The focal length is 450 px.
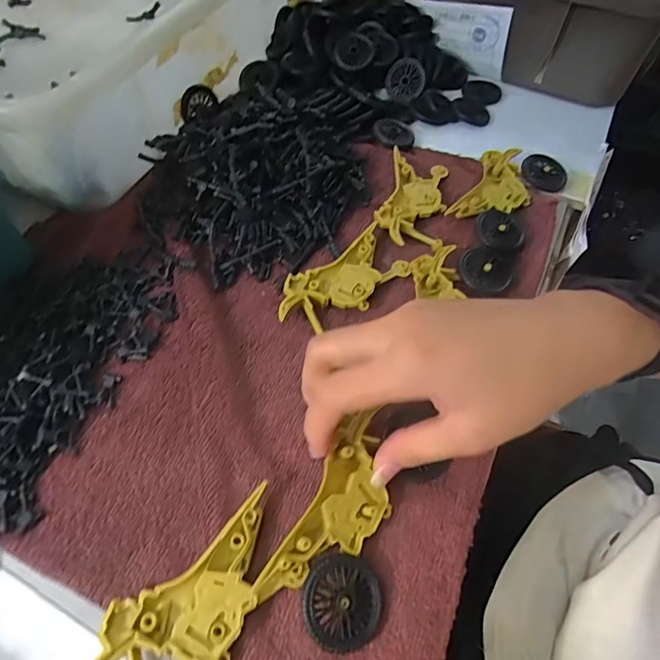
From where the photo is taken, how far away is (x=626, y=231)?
1.005 metres

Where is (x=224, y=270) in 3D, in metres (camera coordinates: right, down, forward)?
(-0.074, -0.042, 0.317)

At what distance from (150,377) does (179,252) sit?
0.094 m

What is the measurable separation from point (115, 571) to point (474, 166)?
1.235 ft

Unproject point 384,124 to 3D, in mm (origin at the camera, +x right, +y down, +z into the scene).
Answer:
(49, -186, 408)

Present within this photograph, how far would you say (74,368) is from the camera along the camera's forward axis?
270 millimetres

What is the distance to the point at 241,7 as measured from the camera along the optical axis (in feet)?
1.335

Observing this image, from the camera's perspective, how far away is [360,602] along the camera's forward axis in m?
0.207

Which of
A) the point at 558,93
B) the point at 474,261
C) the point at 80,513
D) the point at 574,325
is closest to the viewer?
the point at 574,325

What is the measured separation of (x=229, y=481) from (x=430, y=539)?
0.107 metres

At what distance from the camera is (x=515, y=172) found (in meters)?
0.371

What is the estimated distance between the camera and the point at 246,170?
1.153 feet

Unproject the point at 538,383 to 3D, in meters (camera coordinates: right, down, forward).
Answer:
(0.090, 0.023, 0.195)

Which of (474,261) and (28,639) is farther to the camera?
(474,261)

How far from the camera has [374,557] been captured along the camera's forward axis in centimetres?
22.2

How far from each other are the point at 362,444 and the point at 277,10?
0.453 metres

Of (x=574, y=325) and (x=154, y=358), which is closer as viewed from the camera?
(x=574, y=325)

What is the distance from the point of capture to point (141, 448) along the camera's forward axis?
0.825ft

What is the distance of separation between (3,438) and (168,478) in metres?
0.088

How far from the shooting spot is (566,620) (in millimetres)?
283

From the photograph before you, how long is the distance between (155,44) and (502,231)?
29.5 cm

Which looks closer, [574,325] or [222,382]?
[574,325]

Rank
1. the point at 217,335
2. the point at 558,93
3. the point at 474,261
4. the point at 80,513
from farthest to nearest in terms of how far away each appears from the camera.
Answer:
the point at 558,93 > the point at 474,261 > the point at 217,335 > the point at 80,513
